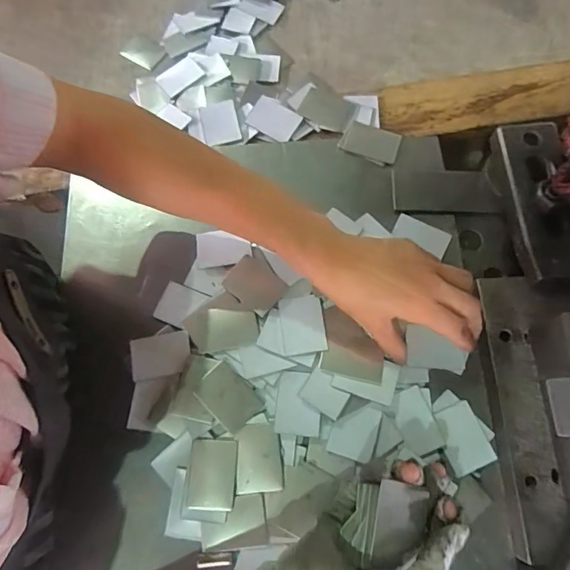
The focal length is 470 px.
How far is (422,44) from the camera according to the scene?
0.54m

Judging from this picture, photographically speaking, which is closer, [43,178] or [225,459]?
[225,459]

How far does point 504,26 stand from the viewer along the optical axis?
0.54 metres

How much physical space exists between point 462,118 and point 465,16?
188 millimetres

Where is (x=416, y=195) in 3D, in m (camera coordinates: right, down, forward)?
(0.118, -0.080, 0.421)

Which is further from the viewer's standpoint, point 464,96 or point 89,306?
point 464,96

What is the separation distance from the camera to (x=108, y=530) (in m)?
0.35

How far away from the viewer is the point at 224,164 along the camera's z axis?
1.068 ft

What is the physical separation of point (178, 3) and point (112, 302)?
393 millimetres

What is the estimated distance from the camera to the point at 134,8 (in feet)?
1.85

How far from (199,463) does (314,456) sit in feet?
0.28

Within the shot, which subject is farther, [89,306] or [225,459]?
[89,306]

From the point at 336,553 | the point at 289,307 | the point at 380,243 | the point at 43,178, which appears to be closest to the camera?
the point at 336,553

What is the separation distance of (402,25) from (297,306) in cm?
38.7

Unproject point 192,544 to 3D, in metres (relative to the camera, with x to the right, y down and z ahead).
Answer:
(-0.068, 0.191, 0.344)

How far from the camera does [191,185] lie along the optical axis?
31.4 cm

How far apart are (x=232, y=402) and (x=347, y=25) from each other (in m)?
0.45

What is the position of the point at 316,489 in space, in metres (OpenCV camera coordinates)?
(0.023, 0.150, 0.344)

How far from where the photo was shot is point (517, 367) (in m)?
0.36

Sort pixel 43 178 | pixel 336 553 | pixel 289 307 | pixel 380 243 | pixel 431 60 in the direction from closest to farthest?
pixel 336 553 < pixel 380 243 < pixel 289 307 < pixel 43 178 < pixel 431 60

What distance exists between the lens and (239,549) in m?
0.34

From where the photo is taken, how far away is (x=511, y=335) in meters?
0.36

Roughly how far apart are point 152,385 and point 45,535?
12.4cm
